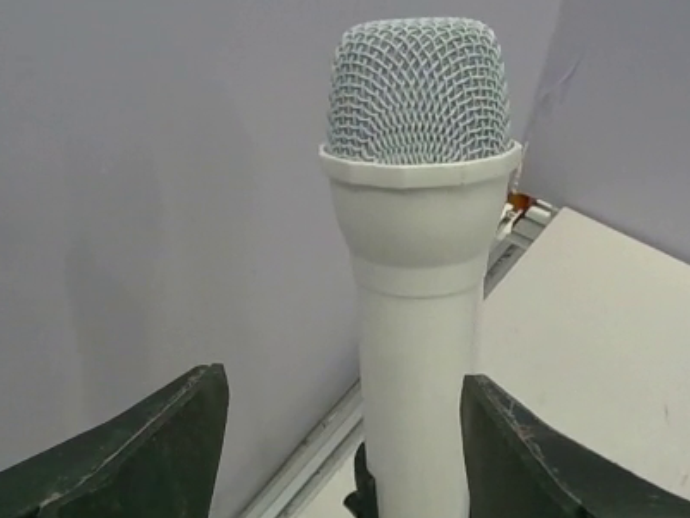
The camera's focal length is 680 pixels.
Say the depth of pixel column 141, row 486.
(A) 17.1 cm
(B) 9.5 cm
B
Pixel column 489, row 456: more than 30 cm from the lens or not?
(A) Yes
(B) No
B
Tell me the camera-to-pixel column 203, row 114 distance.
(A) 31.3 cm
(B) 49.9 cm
A
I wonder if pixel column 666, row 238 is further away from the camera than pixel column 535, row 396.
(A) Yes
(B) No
A
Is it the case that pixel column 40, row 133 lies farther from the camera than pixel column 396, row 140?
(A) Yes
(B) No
A
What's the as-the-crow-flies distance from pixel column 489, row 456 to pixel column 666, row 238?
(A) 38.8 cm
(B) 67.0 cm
B
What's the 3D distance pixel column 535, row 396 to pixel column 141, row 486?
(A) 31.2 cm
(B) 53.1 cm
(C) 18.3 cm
B
